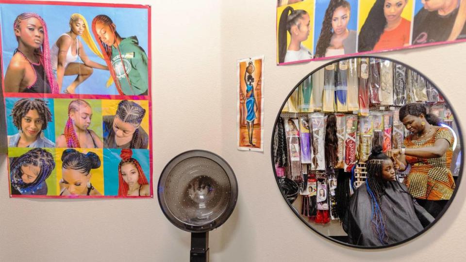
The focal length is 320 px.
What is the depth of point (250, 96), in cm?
182.7
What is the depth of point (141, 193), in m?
1.98
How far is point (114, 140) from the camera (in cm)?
194.6
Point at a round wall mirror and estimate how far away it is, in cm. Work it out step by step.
Location: (367, 152)
Edges: (302, 79), (433, 223)
Apparent size = √((433 - 302)² + (223 - 79)²) = 195 px
Real size ≈ 85.5 cm
Distance = focal length · real size / apparent size = 320 · 85.5 / 195 = 140.3 cm
